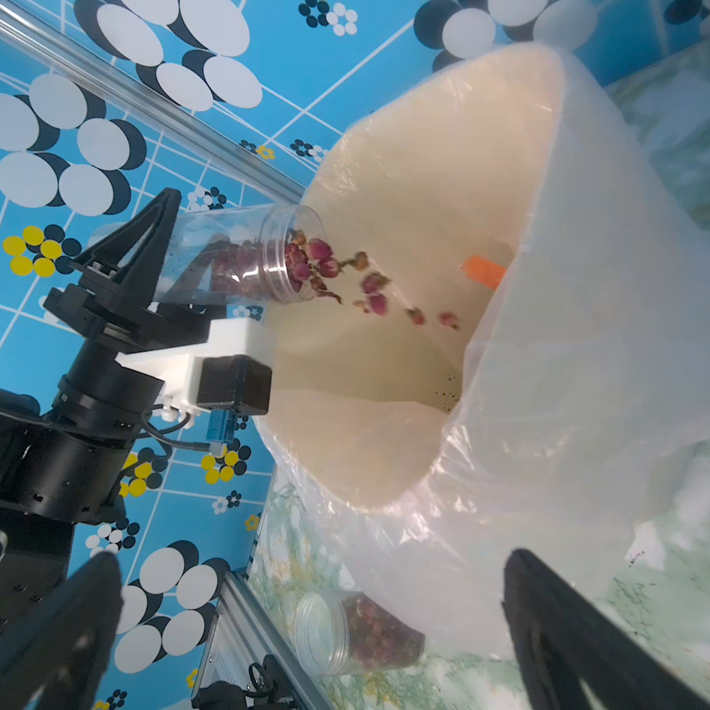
Input: Please estimate how far the jar near 352,637 lies ahead of the gripper tips along its pointing axis. Measure in millimetres. Number only.
Output: 153
Input: Vertically, in the tool's frame, how far is it from the tool tip's line to the jar near 352,637? Measure in millimetres. Number only. Count down as positive.
Output: 297
Input: What's the lateral misalignment of the jar near 352,637 relative to the jaws? Measure in millimetres. Number only. Use signs: + is right.
Output: 45
